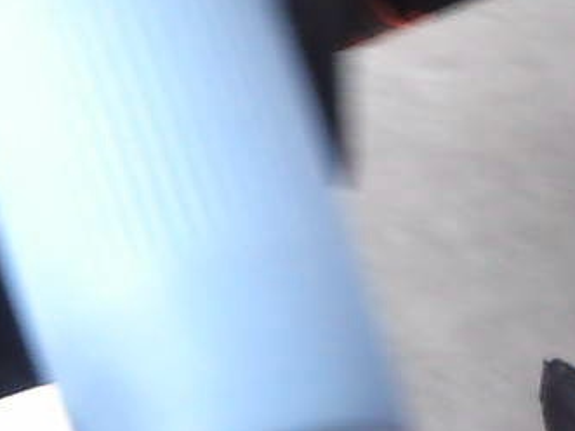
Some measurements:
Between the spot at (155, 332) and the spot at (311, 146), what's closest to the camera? the spot at (155, 332)
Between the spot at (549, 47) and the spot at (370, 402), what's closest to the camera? the spot at (370, 402)
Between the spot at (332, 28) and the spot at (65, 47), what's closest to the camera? the spot at (65, 47)
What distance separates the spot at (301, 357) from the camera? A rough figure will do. 13 cm
